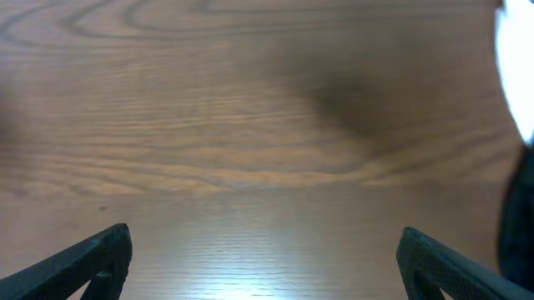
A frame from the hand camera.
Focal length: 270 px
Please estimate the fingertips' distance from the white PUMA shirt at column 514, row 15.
About 14.4 inches.
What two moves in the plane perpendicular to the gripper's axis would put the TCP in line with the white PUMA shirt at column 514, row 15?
Right: 10.2 inches and up: 3.2 inches.
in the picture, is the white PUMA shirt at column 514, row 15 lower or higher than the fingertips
Higher.
